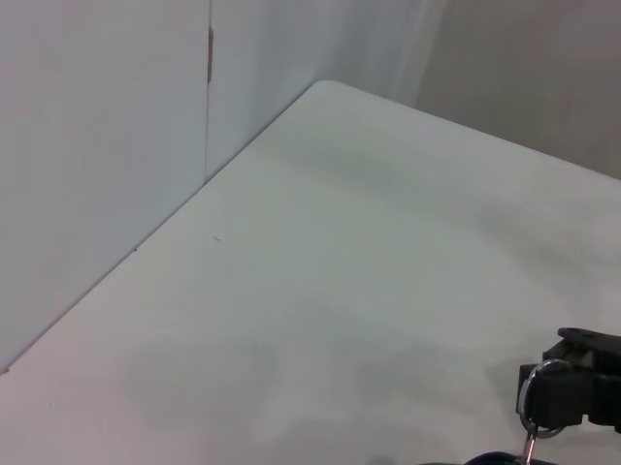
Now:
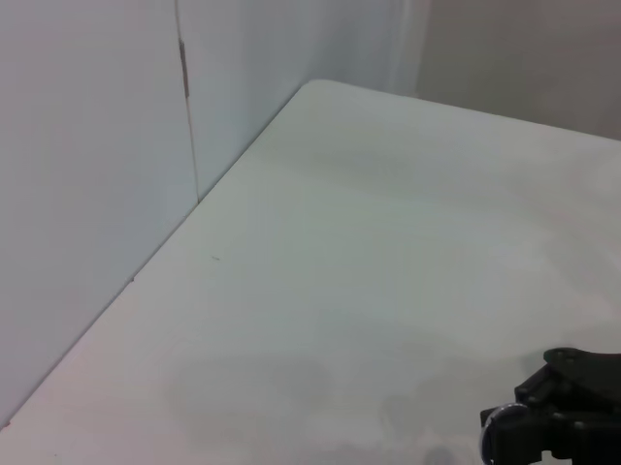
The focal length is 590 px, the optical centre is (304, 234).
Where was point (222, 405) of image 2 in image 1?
[212, 376]
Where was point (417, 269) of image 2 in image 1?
[405, 271]
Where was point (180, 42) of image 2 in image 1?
[210, 29]
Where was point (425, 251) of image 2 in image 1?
[414, 255]
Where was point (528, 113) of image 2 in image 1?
[521, 136]
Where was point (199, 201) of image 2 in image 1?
[204, 183]
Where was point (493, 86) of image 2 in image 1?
[491, 106]
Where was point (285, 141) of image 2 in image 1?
[292, 136]
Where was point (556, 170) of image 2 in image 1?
[544, 194]
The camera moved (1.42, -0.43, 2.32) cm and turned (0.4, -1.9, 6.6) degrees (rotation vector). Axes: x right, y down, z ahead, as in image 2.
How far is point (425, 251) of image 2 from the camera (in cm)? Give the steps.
Match in image 1: (414, 255)
Lens distortion: small
With the camera's turn undone = (414, 255) rotated by (-0.4, 1.9, -6.6) degrees = (436, 245)
Shift in x = 436 - 425 = 11 px
Pixels from centre = 436 - 304 = 132 px
Depth = (focal length * move right - pixels from centre * move ahead) / shift = (590 * 1.42 - 132 * 2.32) / 11 = (837.8 - 306.24) / 11 = 531.56 / 11 = 48.3 cm
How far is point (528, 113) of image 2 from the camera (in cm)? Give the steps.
Match in image 1: (521, 136)
Lens distortion: small
With the camera's turn undone = (521, 136) rotated by (-0.4, 1.9, -6.6) degrees = (530, 113)
Shift in x = 530 - 528 = 2 px, too small to triangulate
Estimated depth ≈ 116.1 cm
